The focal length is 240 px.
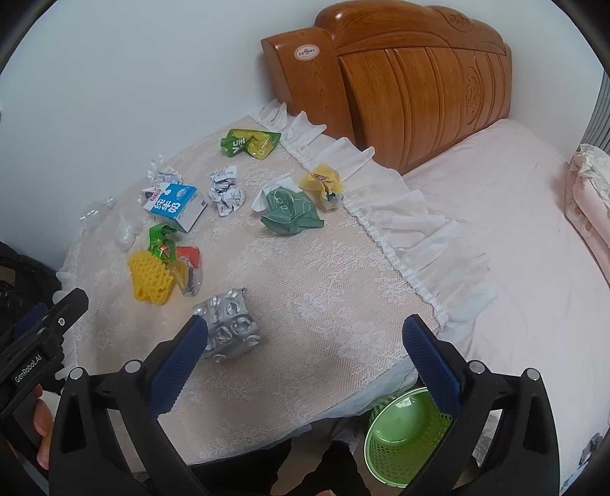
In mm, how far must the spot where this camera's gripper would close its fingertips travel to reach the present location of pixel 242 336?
120

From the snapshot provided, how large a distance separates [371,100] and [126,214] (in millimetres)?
633

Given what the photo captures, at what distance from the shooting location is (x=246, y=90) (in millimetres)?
459

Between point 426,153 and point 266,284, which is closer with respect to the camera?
point 266,284

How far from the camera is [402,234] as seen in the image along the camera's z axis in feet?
0.854

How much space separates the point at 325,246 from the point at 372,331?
0.378 ft

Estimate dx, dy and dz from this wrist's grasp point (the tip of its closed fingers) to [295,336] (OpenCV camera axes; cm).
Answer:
(-1.0, 5.3, 10.8)

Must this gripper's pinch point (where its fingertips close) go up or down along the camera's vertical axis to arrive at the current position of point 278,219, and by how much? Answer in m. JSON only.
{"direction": "up", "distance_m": 0.074}

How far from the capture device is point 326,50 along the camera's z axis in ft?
1.213

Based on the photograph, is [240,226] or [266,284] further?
[240,226]

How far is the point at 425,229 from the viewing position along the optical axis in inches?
9.77

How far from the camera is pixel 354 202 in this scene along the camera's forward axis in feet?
1.001

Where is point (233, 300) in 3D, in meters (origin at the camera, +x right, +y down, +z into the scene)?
(-0.073, 0.050, 0.231)

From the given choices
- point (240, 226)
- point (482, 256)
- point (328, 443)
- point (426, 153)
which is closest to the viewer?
point (482, 256)

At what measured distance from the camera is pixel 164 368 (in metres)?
0.068

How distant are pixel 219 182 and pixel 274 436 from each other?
340 mm

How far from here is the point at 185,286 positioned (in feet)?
0.906

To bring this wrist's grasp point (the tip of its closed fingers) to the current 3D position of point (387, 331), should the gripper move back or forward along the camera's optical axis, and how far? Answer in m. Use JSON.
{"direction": "forward", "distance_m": 0.091}

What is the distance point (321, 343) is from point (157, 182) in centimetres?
40.8

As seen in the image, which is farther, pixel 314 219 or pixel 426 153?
pixel 426 153

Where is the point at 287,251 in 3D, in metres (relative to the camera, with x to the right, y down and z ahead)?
(-0.021, 0.000, 0.292)

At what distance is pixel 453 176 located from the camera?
69.2 cm

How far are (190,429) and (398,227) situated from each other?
1.155 ft

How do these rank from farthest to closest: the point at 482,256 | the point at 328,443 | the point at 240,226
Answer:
the point at 328,443 → the point at 240,226 → the point at 482,256

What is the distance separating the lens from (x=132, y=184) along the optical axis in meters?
0.465

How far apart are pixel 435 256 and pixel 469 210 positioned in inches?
22.11

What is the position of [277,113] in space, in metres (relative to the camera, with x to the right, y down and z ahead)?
(-0.061, -0.314, 0.467)
